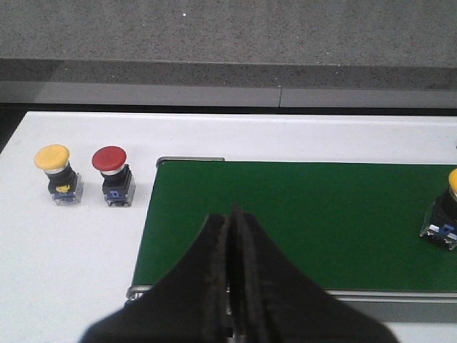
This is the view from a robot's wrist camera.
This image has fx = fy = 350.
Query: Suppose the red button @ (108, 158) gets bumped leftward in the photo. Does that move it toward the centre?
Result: no
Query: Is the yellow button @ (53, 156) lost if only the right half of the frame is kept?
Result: yes
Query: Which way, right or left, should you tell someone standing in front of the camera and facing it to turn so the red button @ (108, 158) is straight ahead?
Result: right
